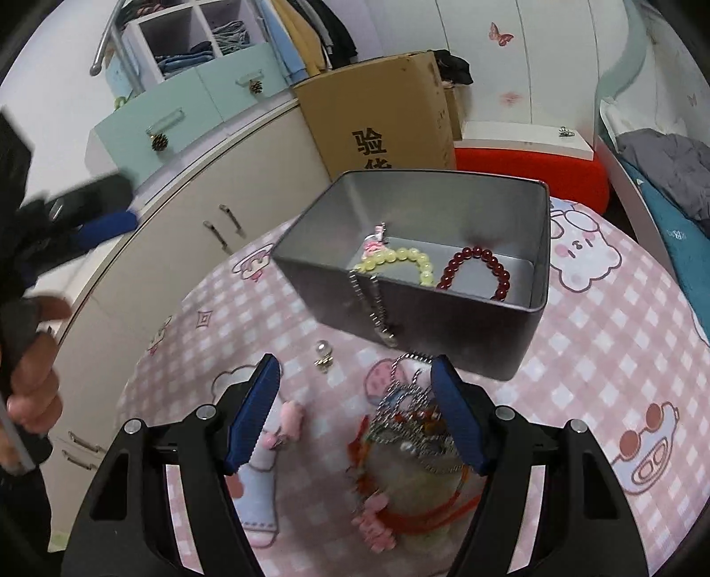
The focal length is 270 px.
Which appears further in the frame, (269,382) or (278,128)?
(278,128)

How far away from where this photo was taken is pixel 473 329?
0.351 ft

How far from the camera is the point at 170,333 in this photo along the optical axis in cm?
24.9

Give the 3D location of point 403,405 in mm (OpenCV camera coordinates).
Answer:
(27, 64, 139)

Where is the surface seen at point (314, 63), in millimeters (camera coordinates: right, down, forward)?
(-158, -896, 804)

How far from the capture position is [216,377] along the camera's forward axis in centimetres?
19.3

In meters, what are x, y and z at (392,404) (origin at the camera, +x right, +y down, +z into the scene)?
(0.021, 0.064, 0.142)

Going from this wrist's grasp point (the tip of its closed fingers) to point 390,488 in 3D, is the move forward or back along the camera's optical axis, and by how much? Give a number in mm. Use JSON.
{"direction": "back", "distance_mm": 20}

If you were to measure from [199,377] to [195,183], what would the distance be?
587 millimetres

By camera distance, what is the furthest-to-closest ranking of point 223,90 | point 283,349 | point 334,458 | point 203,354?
point 223,90
point 203,354
point 283,349
point 334,458

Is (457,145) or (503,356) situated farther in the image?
(457,145)

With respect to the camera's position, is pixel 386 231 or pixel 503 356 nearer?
pixel 503 356

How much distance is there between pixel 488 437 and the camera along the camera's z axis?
0.064m

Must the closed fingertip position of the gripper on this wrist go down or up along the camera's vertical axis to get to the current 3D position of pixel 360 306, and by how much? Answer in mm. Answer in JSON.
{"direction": "up", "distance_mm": 28}

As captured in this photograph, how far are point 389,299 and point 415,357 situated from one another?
53mm

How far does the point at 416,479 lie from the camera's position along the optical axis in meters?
0.108

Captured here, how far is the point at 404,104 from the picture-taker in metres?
0.668

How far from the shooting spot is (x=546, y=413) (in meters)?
0.106

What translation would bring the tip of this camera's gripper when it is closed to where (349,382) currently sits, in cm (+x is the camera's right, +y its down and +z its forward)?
(-0.4, 2.0, 3.0)

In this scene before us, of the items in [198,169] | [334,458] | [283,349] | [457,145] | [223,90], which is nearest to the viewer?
[334,458]

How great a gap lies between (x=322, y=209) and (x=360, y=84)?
733mm

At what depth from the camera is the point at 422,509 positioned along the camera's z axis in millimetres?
94

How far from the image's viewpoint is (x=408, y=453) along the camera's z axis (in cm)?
11.9

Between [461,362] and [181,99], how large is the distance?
0.905m

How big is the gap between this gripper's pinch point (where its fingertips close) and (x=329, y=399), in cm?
4.3

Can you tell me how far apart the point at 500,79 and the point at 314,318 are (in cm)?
146.0

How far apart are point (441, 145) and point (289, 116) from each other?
52.5 centimetres
